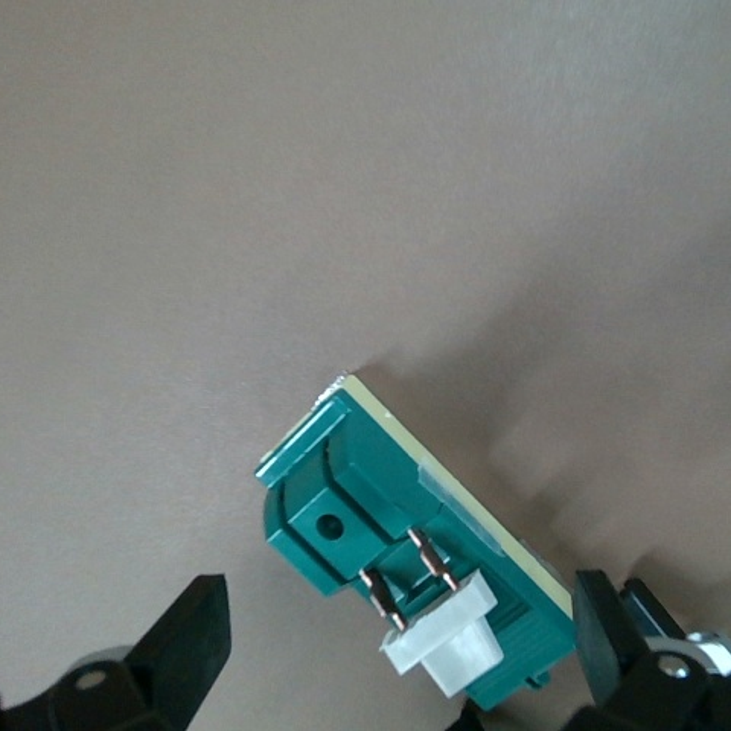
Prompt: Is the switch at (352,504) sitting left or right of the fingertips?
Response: left

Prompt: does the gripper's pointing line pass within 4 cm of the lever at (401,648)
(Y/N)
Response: Y.

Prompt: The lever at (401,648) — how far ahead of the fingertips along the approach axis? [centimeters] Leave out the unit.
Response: 1.3

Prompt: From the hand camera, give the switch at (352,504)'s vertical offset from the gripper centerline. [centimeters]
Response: 1.7 up

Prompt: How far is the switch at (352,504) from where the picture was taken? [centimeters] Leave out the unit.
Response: 17.7

